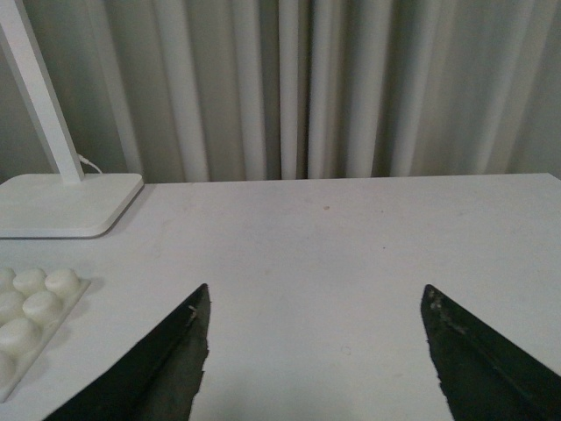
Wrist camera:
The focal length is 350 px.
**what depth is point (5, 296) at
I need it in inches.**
12.1 in

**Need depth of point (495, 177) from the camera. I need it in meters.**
0.576 m

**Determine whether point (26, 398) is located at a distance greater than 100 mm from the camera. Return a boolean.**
true

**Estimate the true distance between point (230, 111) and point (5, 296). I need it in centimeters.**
39.6 cm

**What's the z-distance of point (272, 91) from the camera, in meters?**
0.541 m

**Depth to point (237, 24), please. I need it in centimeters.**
48.7 cm

